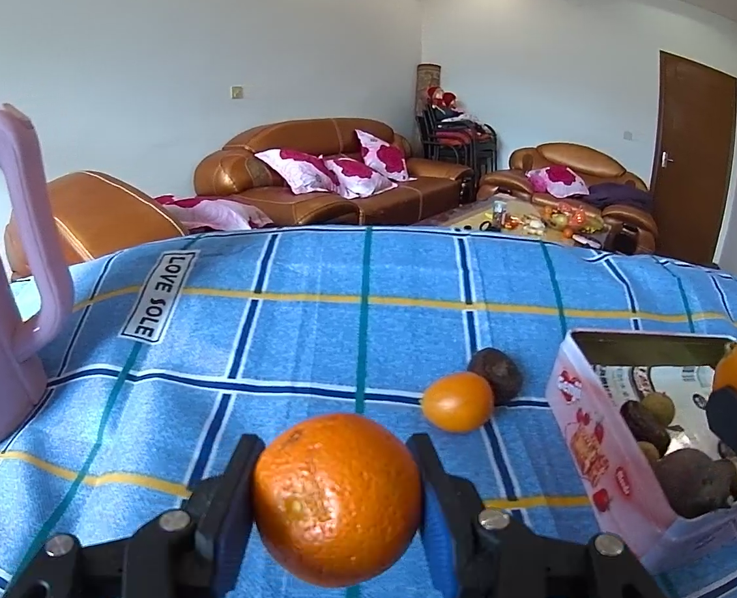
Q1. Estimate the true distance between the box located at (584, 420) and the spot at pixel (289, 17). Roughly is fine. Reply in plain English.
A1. roughly 320 cm

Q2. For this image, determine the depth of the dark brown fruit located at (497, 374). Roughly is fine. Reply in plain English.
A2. Maybe 23 cm.

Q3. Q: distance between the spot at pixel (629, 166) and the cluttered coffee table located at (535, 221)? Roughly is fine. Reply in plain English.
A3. Roughly 246 cm in a straight line.

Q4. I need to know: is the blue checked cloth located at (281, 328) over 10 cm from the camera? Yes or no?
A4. yes

